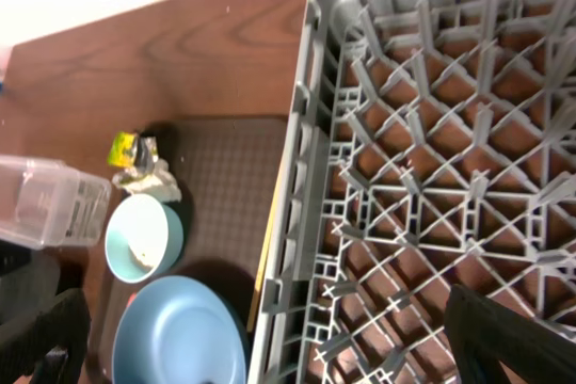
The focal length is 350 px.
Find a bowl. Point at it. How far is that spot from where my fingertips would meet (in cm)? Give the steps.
Where the fingertips would meet: at (268, 317), depth ≈ 9.5 cm
Bowl: at (143, 227), depth ≈ 50.4 cm
Forward = object depth - fingertip depth = 50.4 - 9.5 = 40.9 cm
Right of the fingertips ≈ -18.4 cm
Down from the fingertips ≈ 2.0 cm
Total distance = √(forward² + right² + down²) = √(40.9² + (-18.4)² + 2.0²) = 44.9 cm
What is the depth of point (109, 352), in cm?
51.0
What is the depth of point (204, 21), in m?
0.567
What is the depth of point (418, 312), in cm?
32.3
